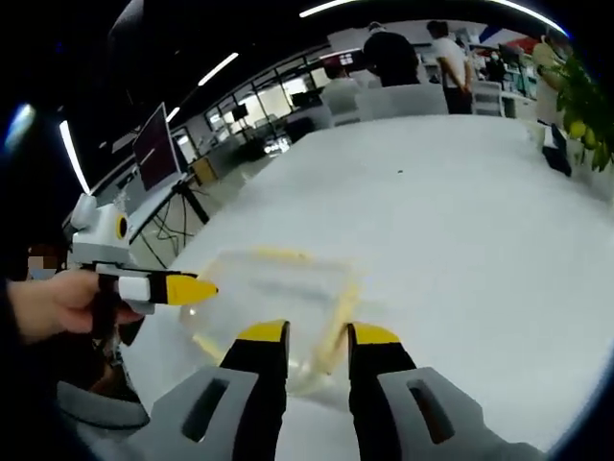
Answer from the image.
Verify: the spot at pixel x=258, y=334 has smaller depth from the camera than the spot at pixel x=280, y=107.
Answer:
Yes
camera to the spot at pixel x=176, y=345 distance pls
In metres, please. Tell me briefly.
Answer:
About 0.23 m from the camera.
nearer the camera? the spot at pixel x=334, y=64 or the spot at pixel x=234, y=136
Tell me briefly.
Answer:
Looks like the spot at pixel x=334, y=64.
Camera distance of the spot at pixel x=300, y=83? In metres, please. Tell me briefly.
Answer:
Around 4.05 m.
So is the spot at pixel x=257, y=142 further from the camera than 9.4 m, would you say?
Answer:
No
